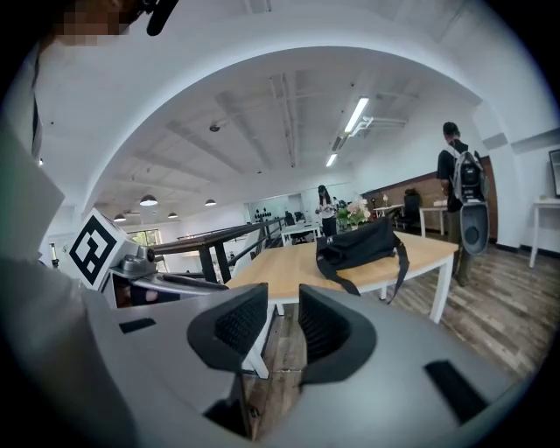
Point 270,153 vs point 221,184: is the first one farther from the camera? no
Say the depth of point 397,169. In m, please. A rough figure will do. around 2.9 meters
Measure how far point 221,184 and point 288,185 are from each other. In m, please. A rough figure will do. around 3.3 meters
Estimate how far point 224,157 lies from point 270,153 in the physical scene. In m, please. A rough figure will do. around 1.8 meters
How much larger is the depth of point 288,185 than that of point 217,115 in m? A rough figure will do. around 3.7 meters
